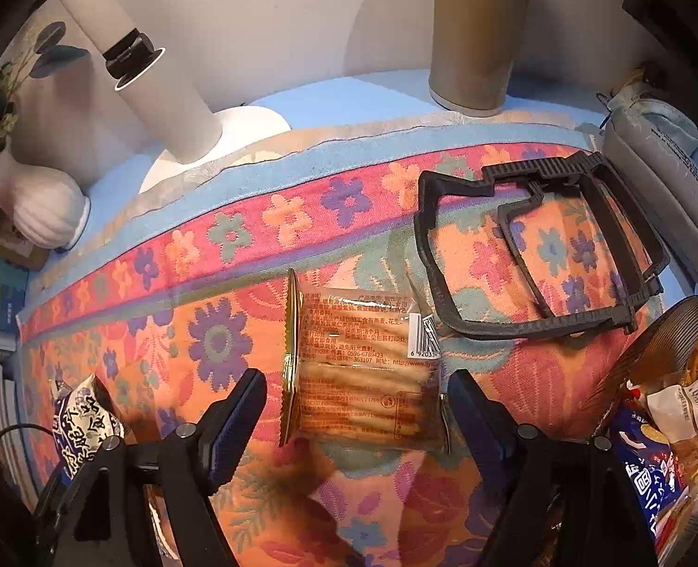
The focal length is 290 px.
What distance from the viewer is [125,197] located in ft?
0.76

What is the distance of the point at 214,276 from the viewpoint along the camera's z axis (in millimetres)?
168

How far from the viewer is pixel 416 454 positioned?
0.440 feet

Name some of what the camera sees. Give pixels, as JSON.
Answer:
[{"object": "clear biscuit packet", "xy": [361, 367]}]

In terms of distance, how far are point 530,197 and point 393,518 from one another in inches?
8.71

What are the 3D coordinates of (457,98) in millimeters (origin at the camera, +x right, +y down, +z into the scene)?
(89, -156, 191)

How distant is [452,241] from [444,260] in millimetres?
13

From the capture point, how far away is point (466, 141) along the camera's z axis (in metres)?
0.18

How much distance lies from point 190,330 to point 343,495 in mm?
142

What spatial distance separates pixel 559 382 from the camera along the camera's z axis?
0.424 feet

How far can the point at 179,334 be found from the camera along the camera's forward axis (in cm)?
16.8

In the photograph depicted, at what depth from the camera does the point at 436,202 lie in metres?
0.16

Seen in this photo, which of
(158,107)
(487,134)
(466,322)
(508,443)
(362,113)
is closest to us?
(508,443)

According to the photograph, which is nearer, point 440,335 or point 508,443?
point 508,443

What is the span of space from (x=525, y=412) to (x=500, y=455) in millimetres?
92

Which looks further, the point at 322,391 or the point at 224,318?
the point at 224,318

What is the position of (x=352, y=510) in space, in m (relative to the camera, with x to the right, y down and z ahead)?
(0.002, 0.132, 0.129)

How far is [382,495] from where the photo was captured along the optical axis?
13.0 centimetres
